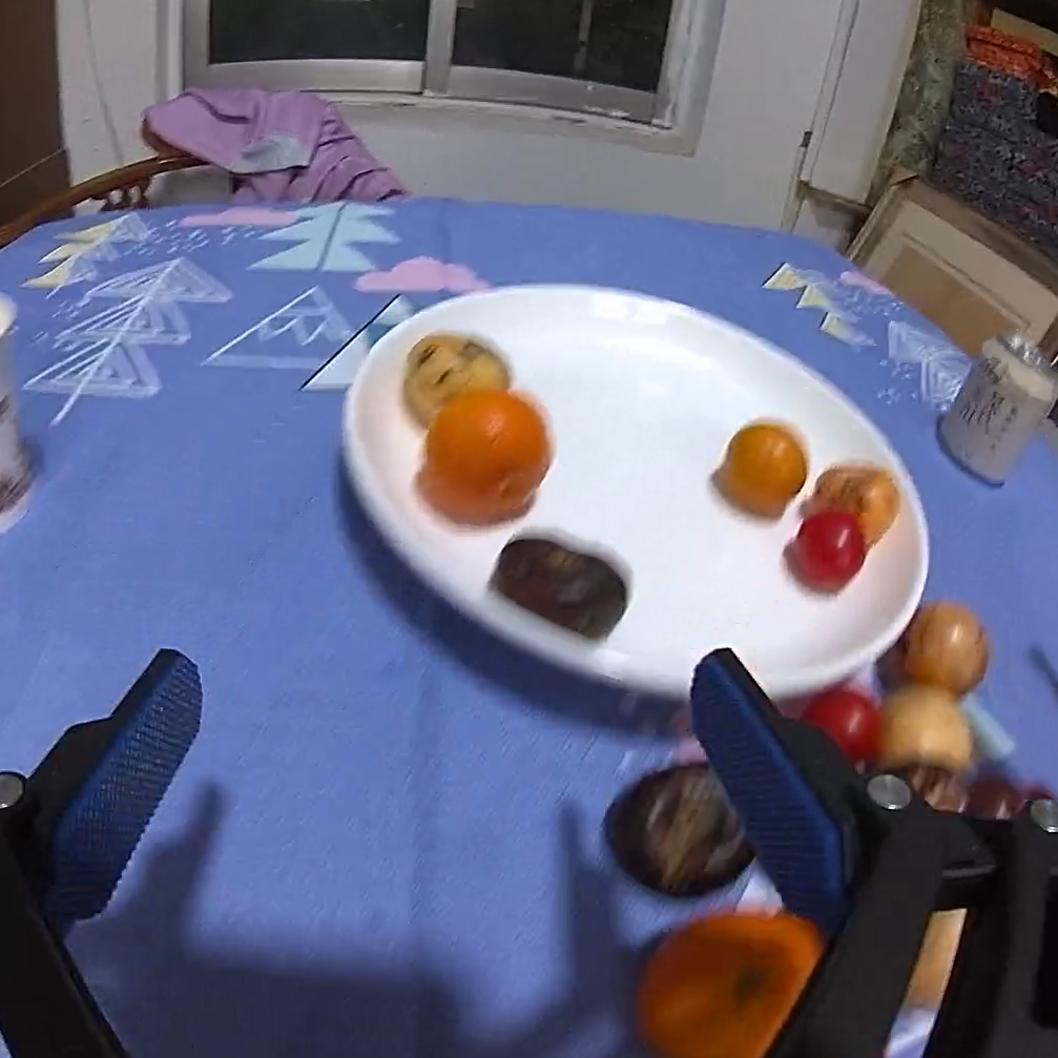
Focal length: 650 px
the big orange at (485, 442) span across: 4.4 cm
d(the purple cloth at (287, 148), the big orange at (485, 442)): 90.8 cm
